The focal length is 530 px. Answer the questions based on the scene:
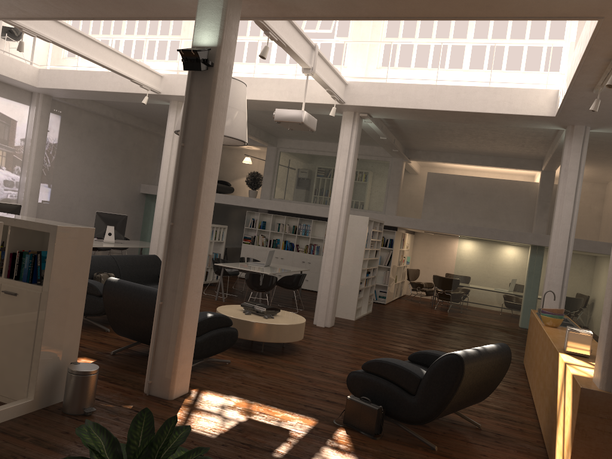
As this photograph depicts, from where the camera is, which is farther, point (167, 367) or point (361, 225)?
point (361, 225)

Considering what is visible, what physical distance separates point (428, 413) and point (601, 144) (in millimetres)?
10604

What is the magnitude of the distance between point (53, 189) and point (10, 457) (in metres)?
13.8

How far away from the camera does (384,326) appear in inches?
533

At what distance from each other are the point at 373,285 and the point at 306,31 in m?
7.21

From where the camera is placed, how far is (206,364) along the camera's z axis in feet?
26.0

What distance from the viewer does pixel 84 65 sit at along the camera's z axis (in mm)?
15346

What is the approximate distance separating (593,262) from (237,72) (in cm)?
1159

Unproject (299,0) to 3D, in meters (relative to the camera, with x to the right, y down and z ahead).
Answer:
(-0.08, -2.82, 6.52)

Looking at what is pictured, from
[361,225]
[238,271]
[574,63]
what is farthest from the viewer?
[238,271]

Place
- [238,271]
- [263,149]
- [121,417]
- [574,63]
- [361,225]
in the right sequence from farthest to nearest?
[263,149] → [238,271] → [361,225] → [574,63] → [121,417]

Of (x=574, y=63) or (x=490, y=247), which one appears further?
(x=490, y=247)

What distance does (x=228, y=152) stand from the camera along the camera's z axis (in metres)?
24.9

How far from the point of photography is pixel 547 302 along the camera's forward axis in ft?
35.1

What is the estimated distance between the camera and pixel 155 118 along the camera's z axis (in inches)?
748

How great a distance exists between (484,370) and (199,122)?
438 cm

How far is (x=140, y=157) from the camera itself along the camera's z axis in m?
20.4

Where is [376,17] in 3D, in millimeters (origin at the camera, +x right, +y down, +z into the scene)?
(895, -2686, 6699)

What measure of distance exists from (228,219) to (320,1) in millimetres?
18807

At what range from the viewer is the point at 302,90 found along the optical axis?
38.9 ft

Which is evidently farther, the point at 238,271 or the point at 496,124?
the point at 238,271

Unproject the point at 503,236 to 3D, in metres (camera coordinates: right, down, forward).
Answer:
(6.02, 0.23, 16.15)

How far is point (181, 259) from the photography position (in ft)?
20.5
